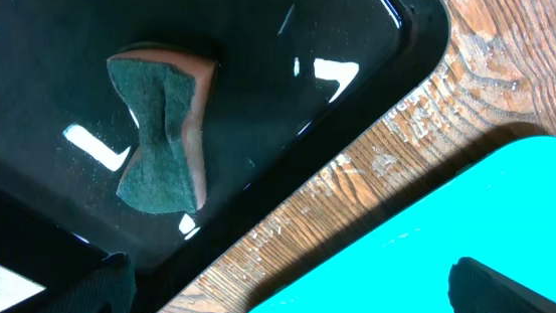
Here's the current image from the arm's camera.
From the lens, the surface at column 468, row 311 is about 8 centimetres away.
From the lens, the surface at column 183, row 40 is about 19 centimetres away.
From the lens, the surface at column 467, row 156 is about 23 centimetres away.
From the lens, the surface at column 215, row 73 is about 19 centimetres away.
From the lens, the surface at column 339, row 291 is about 28 centimetres away.
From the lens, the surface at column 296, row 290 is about 27 centimetres away.
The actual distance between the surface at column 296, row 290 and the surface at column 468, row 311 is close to 20 centimetres.
